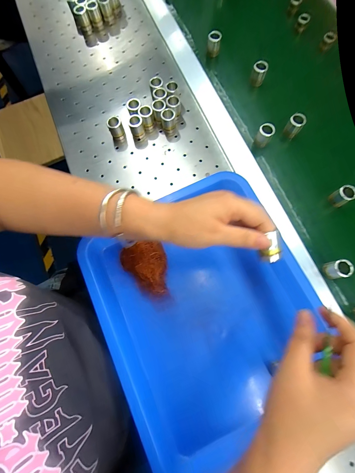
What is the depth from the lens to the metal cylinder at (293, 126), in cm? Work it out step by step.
Edges: (303, 114), (285, 136)
Actual size parallel to the image plane: about 4.8 cm
Apparent size = sqrt((303 - 285)^2 + (136 - 114)^2) = 28 px
Focal length: about 230 px
Distance = focal length * actual size / apparent size = 230 * 4.8 / 28 = 39.4 cm
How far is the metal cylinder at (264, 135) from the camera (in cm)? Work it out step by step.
Edges: (270, 123), (258, 147)
Actual size parallel to the image plane: about 4.5 cm
Apparent size = sqrt((270 - 258)^2 + (147 - 123)^2) = 27 px
Distance = focal length * actual size / apparent size = 230 * 4.5 / 27 = 38.3 cm
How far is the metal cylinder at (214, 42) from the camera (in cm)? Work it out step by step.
Edges: (216, 30), (210, 58)
Actual size parallel to the image plane: about 5.2 cm
Apparent size = sqrt((216 - 210)^2 + (58 - 30)^2) = 29 px
Distance = focal length * actual size / apparent size = 230 * 5.2 / 29 = 41.2 cm
